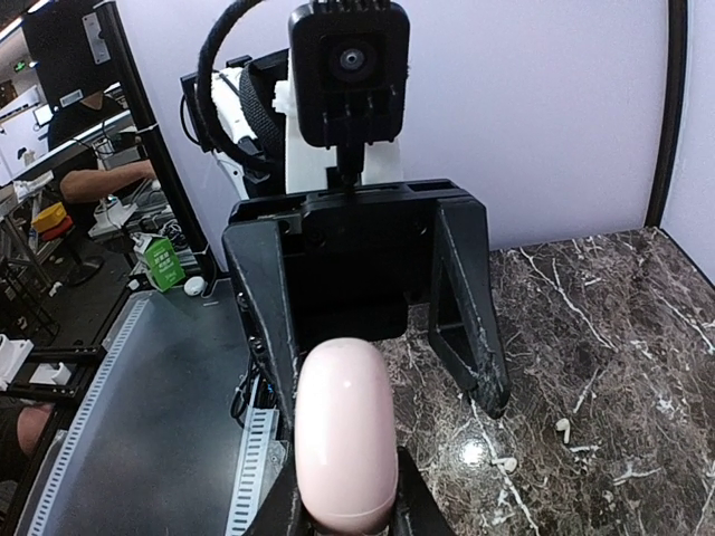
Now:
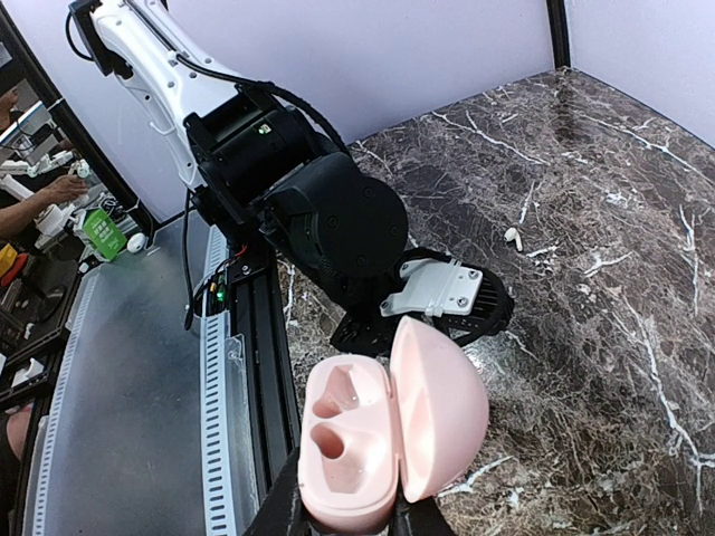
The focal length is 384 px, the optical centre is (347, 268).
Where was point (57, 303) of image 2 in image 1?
[91, 274]
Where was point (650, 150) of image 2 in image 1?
[711, 355]
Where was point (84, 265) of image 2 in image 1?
[134, 282]
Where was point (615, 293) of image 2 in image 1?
[632, 506]
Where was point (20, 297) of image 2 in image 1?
[56, 253]
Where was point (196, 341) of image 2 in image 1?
[239, 430]
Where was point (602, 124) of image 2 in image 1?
[676, 313]
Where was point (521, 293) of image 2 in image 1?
[553, 486]
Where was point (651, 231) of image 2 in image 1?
[685, 450]
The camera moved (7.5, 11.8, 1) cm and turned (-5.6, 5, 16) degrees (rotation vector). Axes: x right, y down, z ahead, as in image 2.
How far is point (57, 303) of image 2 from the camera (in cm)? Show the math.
Match in image 1: (91, 274)
Lens distortion: too large to triangulate
Depth: about 245.0 cm
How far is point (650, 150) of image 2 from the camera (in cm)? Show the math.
Match in image 1: (711, 355)
Lens distortion: too large to triangulate
Depth: about 43.6 cm
